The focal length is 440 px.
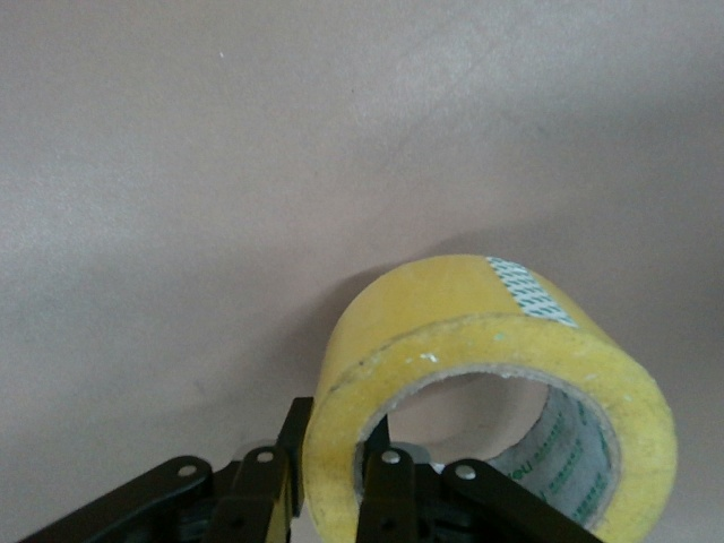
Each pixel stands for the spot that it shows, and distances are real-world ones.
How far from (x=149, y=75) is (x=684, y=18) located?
0.22 m

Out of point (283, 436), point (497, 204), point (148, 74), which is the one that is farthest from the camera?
point (497, 204)

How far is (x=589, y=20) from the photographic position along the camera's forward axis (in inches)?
7.01

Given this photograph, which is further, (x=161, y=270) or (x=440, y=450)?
(x=440, y=450)

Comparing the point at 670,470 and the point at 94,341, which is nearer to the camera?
the point at 670,470

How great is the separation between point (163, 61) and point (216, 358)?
0.12 metres

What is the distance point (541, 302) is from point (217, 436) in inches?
6.01

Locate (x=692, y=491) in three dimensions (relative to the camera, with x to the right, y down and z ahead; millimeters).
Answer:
(177, 116, 235)

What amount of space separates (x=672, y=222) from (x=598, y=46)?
86 mm

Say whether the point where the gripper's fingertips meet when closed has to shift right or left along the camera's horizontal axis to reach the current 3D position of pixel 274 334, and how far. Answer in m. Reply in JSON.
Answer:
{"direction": "left", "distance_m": 0.029}

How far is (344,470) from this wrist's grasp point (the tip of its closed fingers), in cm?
3.8

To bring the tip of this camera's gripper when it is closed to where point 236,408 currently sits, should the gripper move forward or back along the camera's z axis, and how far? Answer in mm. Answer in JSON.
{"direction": "forward", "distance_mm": 31}

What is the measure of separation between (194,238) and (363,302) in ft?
0.25

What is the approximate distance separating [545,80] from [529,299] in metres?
0.11

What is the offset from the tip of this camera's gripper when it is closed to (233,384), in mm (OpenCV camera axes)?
(-48, -15, 28)

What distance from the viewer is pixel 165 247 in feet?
0.58

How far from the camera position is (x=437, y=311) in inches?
4.64

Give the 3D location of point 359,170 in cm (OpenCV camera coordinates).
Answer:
(-0.3, -4.3, 18.0)

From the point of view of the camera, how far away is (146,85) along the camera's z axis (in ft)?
0.54

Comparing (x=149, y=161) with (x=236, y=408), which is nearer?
(x=149, y=161)

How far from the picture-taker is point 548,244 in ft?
0.64

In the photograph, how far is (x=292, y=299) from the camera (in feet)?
0.61

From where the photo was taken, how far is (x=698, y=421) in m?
0.23

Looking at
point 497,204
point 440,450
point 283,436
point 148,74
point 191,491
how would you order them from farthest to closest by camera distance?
point 440,450 > point 497,204 > point 148,74 > point 283,436 > point 191,491

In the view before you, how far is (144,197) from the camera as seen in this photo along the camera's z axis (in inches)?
6.78

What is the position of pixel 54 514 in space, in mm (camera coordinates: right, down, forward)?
(-140, 107, 196)

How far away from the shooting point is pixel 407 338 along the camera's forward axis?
0.11m
